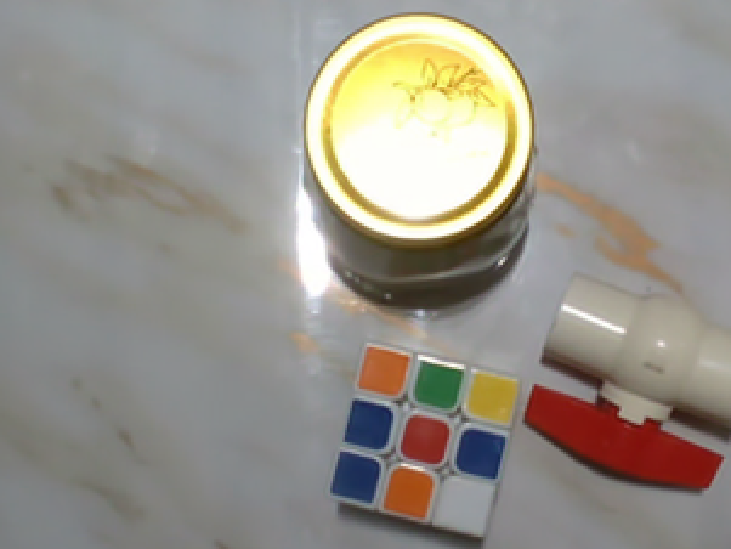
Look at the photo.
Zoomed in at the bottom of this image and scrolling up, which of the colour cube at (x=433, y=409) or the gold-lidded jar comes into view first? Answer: the colour cube
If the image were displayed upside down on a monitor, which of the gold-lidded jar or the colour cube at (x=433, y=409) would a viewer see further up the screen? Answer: the colour cube
